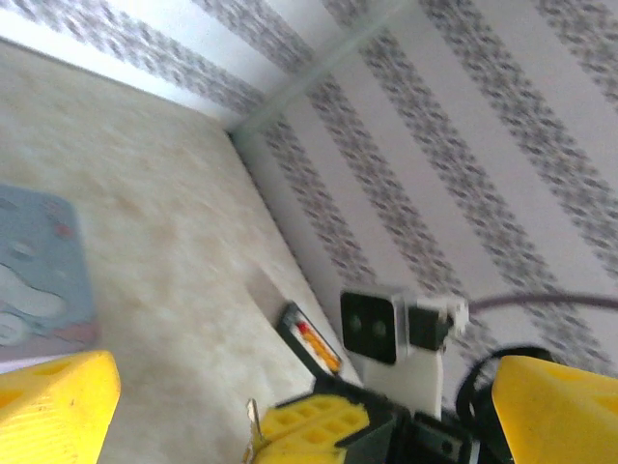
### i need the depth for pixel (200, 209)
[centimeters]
58.1 centimeters

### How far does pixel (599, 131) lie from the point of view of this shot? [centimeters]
58.9 centimeters

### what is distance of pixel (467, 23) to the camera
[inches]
26.2 inches

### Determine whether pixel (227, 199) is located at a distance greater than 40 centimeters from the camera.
yep

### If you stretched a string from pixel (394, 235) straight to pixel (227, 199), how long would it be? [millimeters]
324 millimeters

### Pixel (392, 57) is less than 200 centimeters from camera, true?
yep

